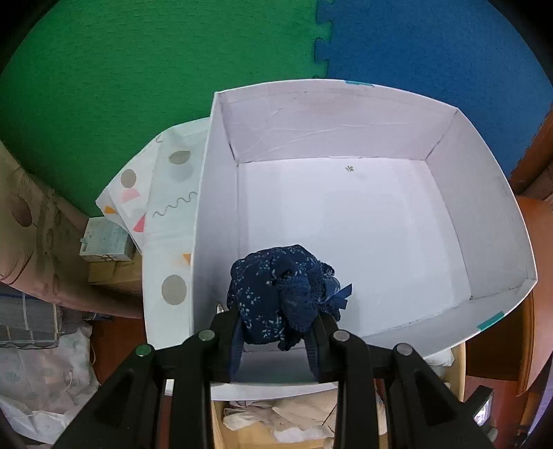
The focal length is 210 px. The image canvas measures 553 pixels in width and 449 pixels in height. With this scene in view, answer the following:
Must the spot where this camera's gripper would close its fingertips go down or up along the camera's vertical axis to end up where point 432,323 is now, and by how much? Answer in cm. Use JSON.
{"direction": "down", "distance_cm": 6.1}

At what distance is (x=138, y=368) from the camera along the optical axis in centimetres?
5.3

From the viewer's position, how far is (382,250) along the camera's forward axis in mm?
219

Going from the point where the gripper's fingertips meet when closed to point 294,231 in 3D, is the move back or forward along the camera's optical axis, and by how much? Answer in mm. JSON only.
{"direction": "forward", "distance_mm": 103}

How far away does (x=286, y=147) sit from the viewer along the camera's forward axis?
239 millimetres

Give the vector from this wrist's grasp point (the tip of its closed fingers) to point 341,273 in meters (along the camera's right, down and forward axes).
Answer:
(0.074, 0.003, 0.084)

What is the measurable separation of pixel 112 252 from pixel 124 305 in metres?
0.196

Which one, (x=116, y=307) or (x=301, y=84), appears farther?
(x=116, y=307)

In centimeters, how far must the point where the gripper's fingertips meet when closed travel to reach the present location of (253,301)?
3.5

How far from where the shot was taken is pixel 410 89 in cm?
28.0

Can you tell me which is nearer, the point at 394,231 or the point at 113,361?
the point at 394,231

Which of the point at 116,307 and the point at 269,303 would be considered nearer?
the point at 269,303

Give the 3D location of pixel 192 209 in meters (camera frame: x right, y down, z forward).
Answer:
(-0.097, -0.034, 0.246)

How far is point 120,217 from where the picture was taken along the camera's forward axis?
0.338m

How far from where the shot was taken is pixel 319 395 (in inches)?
7.92

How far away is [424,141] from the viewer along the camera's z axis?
21.7 cm

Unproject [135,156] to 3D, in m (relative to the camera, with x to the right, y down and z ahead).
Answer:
(-0.236, -0.139, 0.293)

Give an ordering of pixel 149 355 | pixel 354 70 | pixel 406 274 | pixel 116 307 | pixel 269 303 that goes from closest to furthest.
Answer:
pixel 149 355
pixel 269 303
pixel 406 274
pixel 354 70
pixel 116 307

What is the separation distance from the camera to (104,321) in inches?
24.88

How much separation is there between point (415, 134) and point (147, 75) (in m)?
0.421

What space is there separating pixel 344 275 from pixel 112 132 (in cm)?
48.6

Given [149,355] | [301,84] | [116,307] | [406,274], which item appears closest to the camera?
[149,355]

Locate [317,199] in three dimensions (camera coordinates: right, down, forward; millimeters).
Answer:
(53, -44, 243)

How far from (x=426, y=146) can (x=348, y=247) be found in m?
0.199

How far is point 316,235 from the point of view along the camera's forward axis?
230 mm

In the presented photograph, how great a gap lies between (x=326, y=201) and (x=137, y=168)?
0.310 metres

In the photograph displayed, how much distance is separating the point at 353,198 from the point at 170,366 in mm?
245
